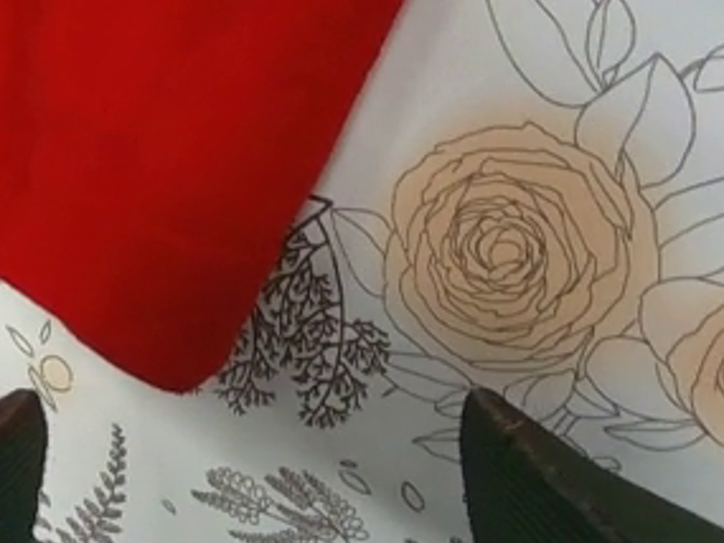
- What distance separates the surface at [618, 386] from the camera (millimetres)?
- Somewhere near 154 millimetres.
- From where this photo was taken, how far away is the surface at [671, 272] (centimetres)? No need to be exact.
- About 15 centimetres.
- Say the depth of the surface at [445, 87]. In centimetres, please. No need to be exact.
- The camera is 15 centimetres from the surface at [445, 87].
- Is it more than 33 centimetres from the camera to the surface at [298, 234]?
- no
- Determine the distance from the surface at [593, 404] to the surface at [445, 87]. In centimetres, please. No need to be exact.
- Around 5 centimetres.
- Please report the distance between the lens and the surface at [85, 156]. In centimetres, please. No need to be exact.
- That's 16 centimetres.
